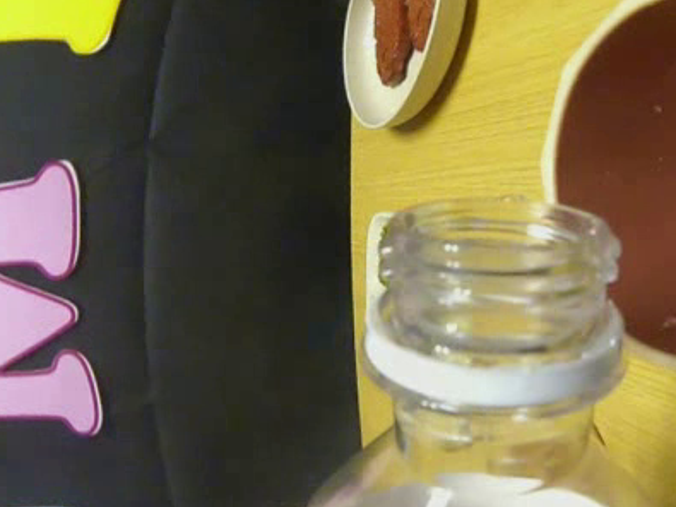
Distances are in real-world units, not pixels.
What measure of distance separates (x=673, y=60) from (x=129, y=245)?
649 millimetres

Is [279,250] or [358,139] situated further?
[279,250]

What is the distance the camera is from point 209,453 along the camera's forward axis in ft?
2.190

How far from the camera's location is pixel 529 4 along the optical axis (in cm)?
27.8

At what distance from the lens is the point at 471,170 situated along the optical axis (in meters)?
0.356

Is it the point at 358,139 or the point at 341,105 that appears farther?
the point at 341,105

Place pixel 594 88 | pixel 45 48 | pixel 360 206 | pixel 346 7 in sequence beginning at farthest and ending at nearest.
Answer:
pixel 346 7
pixel 45 48
pixel 360 206
pixel 594 88

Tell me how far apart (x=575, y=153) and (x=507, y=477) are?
0.257 feet

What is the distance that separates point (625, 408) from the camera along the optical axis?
221mm

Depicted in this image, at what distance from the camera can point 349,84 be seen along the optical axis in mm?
500

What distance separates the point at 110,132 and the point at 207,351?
0.335 m

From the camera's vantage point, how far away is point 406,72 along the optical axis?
424 mm

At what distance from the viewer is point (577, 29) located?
0.789ft

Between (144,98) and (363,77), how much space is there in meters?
0.330

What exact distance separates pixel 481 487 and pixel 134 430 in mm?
671

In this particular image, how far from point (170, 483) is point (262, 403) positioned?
0.587 ft

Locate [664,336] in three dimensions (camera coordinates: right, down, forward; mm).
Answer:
(62, 18, 94)

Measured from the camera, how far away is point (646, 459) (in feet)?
0.681

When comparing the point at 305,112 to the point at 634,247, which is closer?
the point at 634,247

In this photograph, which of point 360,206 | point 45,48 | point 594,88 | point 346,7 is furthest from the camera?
point 346,7

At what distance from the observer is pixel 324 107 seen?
2.380 ft

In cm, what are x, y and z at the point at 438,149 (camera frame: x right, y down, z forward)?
(7.2, -8.9, 40.5)

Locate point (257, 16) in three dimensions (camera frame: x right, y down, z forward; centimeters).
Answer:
(-12.9, -37.1, 70.8)
